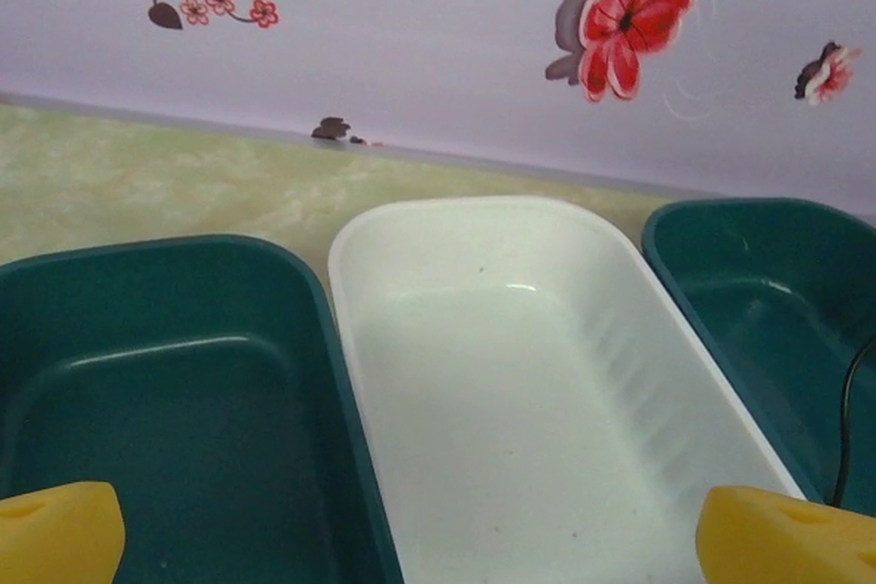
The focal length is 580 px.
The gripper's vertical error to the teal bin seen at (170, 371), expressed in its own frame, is 4.0 in down.
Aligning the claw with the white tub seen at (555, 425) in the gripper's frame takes 3.0 in right and 5.2 in down.
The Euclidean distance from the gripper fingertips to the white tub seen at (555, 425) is 8.8 in.
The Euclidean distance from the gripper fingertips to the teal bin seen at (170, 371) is 9.1 in.
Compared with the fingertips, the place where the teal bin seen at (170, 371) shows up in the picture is higher.
